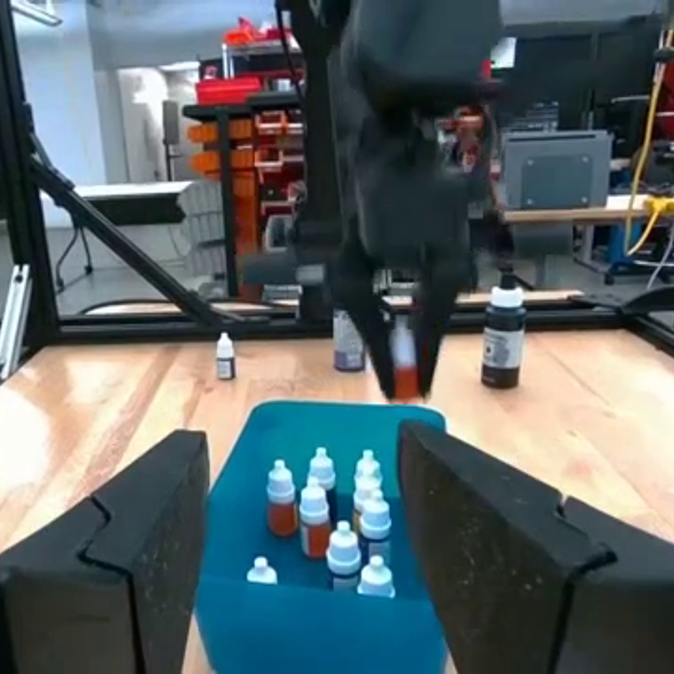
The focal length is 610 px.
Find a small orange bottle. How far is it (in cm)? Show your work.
Position in the image: (283, 495)
Endpoints: (282, 461), (282, 536)
Apparent size = 536 - 461 = 75 px
Real size ≈ 4.8 cm
Distance = focal length * real size / apparent size = 610 * 4.8 / 75 = 39.0 cm
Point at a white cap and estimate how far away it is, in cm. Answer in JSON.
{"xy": [375, 577], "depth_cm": 32.5}
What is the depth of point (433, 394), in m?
0.605
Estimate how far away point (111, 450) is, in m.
0.535
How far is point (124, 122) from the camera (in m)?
4.598
